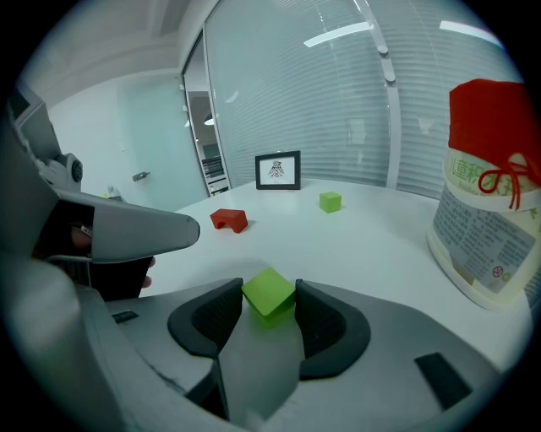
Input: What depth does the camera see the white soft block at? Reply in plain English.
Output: I can't tell, because I don't see any white soft block.
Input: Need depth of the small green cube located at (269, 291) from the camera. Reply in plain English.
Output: The small green cube located at (269, 291) has a depth from the camera of 9.0 cm.
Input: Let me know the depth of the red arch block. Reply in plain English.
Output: The camera sees the red arch block at a depth of 19.7 cm.
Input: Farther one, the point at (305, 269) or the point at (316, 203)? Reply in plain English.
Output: In this photo, of the point at (305, 269) and the point at (316, 203), the more distant one is the point at (316, 203).
